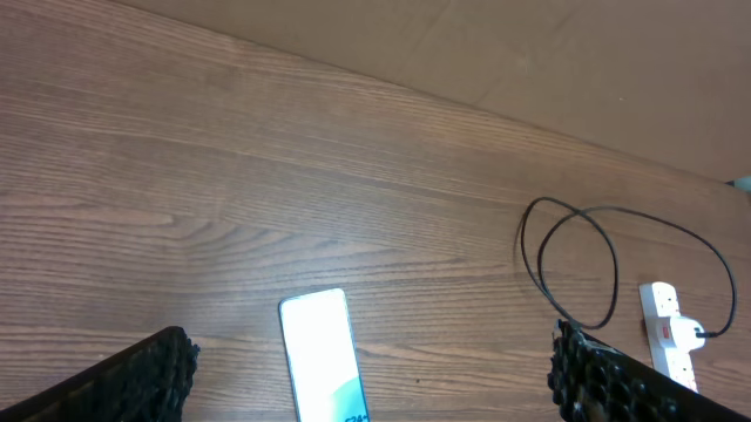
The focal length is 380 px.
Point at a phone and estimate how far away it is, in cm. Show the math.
Location: (317, 327)
Opposite edges: (289, 367), (355, 354)
Size in pixels = sqrt((355 - 289)**2 + (367 - 354)**2) = 67 px
True size ~ 7.4 cm
Distance from the camera = focal length * true size / size in pixels = 380 * 7.4 / 67 = 42.0 cm
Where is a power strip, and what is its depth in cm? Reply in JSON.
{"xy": [671, 361], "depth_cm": 59.7}
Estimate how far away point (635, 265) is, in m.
0.66
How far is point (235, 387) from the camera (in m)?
0.39
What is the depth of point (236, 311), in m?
0.41
